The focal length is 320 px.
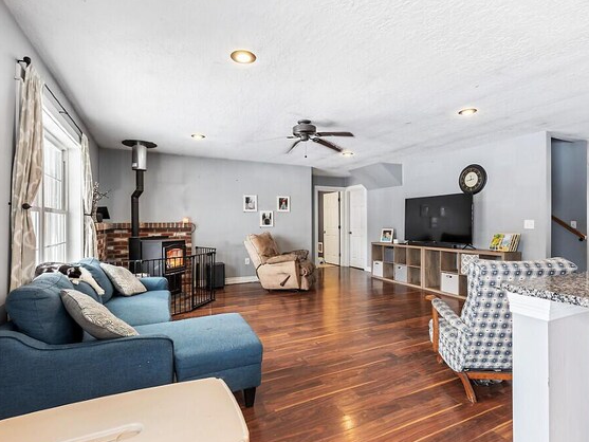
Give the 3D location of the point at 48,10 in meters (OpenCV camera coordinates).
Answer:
(-1.40, -1.20, 1.91)

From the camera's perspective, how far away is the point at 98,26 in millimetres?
2046

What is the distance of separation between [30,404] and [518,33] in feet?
11.0

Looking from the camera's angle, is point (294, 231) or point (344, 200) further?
point (344, 200)

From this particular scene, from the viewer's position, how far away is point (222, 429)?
710 millimetres

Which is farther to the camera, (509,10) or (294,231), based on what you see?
(294,231)

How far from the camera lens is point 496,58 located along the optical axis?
230 cm

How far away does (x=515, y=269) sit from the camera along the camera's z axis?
6.14 ft

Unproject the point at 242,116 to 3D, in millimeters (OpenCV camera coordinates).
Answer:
(-589, -1196, 3733)

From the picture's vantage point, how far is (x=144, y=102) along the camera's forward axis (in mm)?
3351

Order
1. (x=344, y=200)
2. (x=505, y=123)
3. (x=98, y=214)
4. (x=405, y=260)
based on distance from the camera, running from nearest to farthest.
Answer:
(x=505, y=123) < (x=98, y=214) < (x=405, y=260) < (x=344, y=200)

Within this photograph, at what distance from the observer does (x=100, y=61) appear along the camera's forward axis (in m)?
2.50

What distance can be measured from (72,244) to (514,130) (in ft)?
18.3

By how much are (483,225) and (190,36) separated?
15.5 feet

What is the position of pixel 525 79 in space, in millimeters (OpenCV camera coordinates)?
(1959, -1198, 2642)

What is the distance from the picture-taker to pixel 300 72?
2591mm

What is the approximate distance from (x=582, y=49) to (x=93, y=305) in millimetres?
3594

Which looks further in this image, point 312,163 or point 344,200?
point 344,200

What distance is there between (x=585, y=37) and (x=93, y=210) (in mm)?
5007

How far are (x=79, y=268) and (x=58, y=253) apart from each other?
0.98 m

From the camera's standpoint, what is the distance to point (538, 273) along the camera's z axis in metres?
1.80

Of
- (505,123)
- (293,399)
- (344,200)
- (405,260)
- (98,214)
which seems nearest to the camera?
(293,399)

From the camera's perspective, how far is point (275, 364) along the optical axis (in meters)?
2.73
